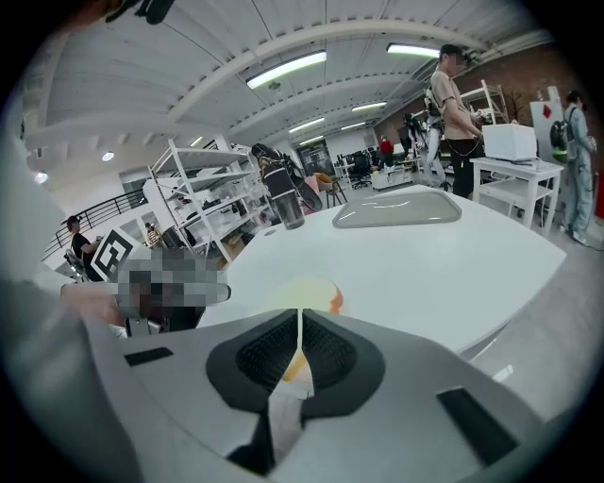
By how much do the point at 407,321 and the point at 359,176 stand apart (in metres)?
5.209

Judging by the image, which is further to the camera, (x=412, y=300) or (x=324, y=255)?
(x=324, y=255)

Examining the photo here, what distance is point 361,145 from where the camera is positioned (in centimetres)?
511.7

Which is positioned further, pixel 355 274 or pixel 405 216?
pixel 405 216

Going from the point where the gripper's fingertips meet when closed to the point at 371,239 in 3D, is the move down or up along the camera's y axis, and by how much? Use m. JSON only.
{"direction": "up", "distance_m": 0.052}

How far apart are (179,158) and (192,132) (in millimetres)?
1357

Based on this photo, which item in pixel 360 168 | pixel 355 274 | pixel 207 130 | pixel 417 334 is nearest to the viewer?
pixel 417 334

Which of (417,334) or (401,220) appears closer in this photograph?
(417,334)

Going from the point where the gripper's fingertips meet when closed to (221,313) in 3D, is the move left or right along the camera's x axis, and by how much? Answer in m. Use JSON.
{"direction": "left", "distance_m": 0.161}

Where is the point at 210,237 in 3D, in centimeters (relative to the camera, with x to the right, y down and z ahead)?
(-113.0, -1.9, 163.4)

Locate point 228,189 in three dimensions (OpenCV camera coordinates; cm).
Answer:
(-123.5, -86.0, 224.6)

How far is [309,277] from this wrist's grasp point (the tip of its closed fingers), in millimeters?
119

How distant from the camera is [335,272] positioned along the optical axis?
26.5 cm

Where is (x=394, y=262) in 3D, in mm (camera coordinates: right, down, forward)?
(166, 43, 224)

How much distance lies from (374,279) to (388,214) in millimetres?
250

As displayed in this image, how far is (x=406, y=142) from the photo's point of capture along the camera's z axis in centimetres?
396.6

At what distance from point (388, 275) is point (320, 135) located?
254.27 inches

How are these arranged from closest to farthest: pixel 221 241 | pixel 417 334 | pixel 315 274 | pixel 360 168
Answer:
pixel 417 334, pixel 315 274, pixel 221 241, pixel 360 168

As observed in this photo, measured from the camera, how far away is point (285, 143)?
5.089 metres

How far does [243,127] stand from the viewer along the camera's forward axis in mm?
3063

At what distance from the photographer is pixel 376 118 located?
180.79 inches

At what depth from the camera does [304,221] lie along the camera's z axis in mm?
562

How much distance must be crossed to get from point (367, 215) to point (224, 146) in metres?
3.858

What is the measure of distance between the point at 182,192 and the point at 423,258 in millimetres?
2105

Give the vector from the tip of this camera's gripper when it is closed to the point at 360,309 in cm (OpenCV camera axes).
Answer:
(8.9, 4.5, 7.0)

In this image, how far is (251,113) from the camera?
2817 mm

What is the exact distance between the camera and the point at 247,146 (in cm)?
476.5
